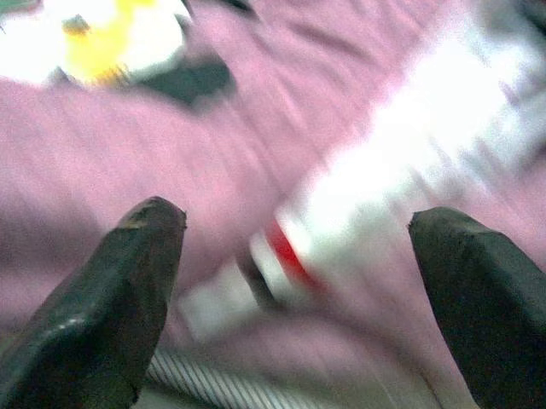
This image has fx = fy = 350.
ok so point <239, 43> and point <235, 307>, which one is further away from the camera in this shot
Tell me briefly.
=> Ranking point <239, 43> and point <235, 307> by depth, the farther comes out as point <239, 43>.
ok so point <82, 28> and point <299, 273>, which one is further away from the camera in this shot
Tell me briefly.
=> Ranking point <82, 28> and point <299, 273> by depth, the farther comes out as point <82, 28>.
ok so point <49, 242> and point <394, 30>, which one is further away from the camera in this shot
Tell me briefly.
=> Ranking point <49, 242> and point <394, 30> by depth, the farther comes out as point <394, 30>.
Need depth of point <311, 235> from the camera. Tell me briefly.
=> From the lens, point <311, 235> is about 5.2 in away.
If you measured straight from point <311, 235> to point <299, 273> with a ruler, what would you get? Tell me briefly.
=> The real-world distance between point <311, 235> and point <299, 273> is approximately 0.8 in.
